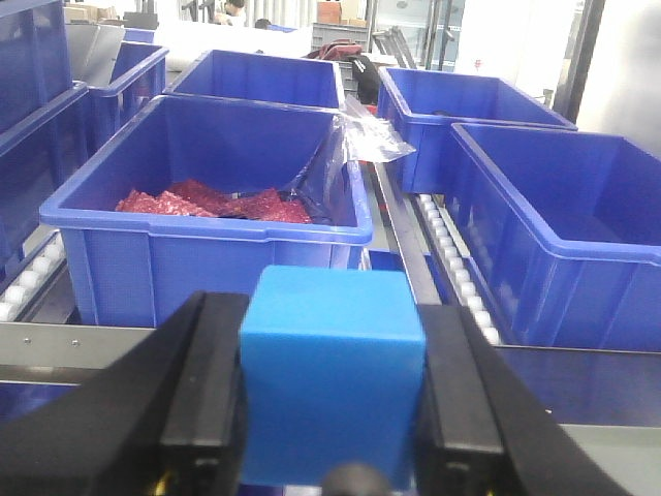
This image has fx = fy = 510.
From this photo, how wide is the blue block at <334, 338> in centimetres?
3.2 cm

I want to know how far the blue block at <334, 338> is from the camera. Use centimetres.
9.1 cm

